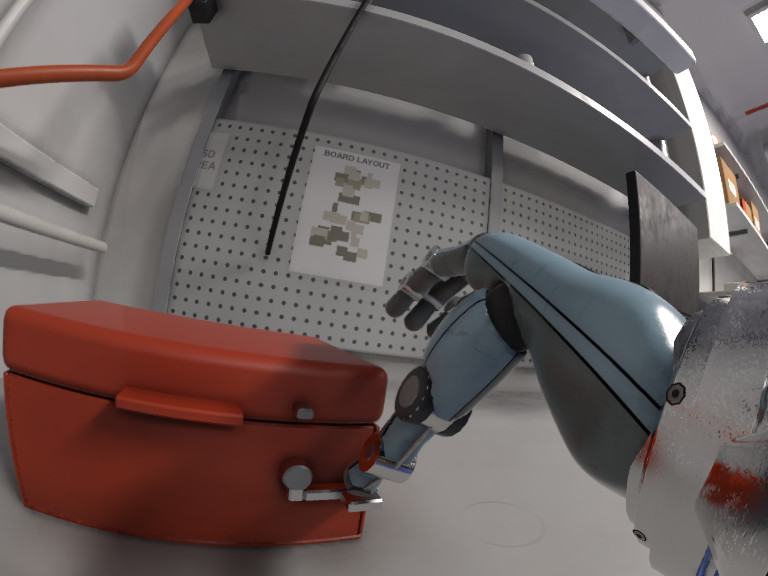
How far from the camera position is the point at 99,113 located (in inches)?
17.64

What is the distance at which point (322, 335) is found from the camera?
678mm

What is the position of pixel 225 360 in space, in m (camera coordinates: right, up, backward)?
(-0.075, -0.034, -0.143)

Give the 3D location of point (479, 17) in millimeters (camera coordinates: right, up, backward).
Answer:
(263, 745, -678)

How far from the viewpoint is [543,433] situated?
0.448m

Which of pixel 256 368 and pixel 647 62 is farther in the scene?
pixel 647 62

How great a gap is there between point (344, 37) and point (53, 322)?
55.0 centimetres

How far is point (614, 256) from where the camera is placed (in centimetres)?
90.9

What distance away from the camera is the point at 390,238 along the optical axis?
2.377 ft

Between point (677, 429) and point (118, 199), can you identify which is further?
point (118, 199)

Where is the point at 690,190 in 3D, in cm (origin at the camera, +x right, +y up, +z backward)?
(102.0, 32.5, -73.9)

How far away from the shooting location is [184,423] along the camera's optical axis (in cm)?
13.3

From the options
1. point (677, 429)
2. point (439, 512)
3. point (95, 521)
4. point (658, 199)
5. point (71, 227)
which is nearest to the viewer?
point (677, 429)

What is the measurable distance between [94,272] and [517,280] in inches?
34.38

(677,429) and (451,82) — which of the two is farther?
(451,82)

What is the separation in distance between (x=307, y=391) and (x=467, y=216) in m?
0.697

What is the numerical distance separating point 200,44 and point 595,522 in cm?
122.1

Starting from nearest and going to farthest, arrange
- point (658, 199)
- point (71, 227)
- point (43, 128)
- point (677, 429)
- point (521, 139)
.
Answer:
point (677, 429)
point (43, 128)
point (71, 227)
point (658, 199)
point (521, 139)

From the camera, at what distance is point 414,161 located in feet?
2.459

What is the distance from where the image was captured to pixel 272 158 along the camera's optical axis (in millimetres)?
669

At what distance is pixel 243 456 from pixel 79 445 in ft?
0.301

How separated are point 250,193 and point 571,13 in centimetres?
130.2

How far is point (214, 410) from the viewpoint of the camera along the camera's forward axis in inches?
4.97
